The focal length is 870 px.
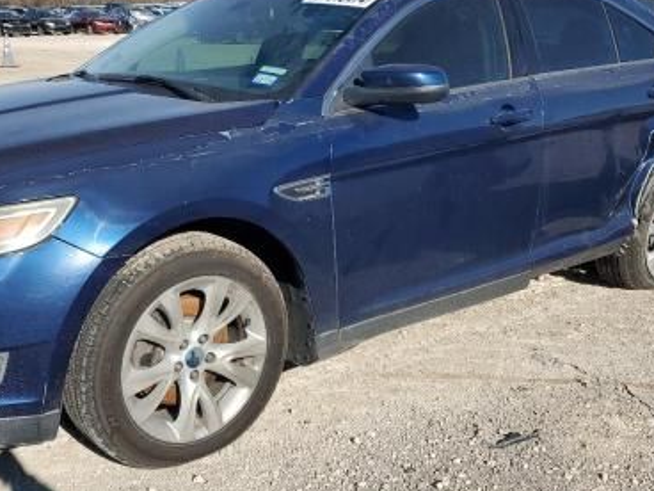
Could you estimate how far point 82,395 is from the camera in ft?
8.82

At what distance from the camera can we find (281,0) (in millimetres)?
3873

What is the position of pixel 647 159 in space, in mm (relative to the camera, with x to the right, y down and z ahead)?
(1618, -438, 4480)

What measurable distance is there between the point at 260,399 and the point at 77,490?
0.70 metres

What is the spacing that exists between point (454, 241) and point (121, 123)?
4.77 feet

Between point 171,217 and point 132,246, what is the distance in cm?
16

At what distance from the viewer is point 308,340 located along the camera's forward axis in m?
3.27

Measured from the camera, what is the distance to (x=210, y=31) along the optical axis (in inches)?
156

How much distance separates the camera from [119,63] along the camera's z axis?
406 centimetres

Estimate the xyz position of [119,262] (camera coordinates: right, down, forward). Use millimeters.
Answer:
(-640, 52, 2652)

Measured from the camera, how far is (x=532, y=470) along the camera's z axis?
2.99 meters

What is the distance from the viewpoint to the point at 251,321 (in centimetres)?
305

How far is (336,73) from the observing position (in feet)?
10.7

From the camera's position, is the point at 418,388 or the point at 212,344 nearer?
the point at 212,344

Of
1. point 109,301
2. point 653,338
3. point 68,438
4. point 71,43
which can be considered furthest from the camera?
point 71,43

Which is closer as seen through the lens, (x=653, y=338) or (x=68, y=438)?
(x=68, y=438)

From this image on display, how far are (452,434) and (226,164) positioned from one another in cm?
129

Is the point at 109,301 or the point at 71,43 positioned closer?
the point at 109,301

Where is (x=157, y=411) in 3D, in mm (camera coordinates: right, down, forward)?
(-573, 560, 2911)

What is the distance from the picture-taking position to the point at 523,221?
3.90 metres

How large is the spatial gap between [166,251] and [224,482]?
0.79m

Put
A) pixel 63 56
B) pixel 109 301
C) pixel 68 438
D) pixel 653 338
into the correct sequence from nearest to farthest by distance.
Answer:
pixel 109 301 < pixel 68 438 < pixel 653 338 < pixel 63 56

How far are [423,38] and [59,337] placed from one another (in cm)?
196
